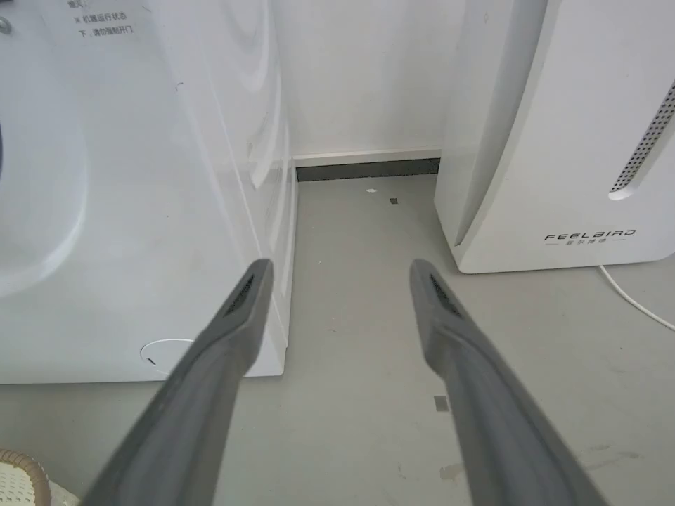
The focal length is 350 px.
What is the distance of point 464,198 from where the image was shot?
0.552m

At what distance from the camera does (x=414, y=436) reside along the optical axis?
45.4cm

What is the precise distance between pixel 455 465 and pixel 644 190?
45.7cm

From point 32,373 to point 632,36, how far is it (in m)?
0.826

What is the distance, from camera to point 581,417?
0.458m

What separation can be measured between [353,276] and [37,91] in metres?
0.511

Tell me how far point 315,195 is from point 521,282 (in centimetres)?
47.8

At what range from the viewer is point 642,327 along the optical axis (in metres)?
0.545

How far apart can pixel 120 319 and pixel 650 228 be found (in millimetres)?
762

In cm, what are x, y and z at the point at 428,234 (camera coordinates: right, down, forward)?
(18.9, -3.9, 71.6)

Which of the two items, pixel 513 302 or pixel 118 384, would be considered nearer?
pixel 118 384

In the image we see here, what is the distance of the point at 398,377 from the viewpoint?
511mm

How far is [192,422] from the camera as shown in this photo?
0.209ft

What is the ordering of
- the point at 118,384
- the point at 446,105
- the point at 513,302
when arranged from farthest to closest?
the point at 446,105 > the point at 513,302 > the point at 118,384

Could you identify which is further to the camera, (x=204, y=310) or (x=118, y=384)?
(x=118, y=384)

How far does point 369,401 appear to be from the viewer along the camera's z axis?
489mm

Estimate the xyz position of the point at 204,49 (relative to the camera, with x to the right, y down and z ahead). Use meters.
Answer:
(-0.094, -0.146, 0.243)

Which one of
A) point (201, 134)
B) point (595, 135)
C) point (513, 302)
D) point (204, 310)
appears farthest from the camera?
point (513, 302)

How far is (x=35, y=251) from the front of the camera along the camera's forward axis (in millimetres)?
320

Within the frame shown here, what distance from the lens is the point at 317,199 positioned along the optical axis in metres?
0.825

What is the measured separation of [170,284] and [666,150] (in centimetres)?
60.8

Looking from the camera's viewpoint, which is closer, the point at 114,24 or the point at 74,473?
the point at 114,24

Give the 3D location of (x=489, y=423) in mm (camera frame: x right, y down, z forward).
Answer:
(29, 32, 66)
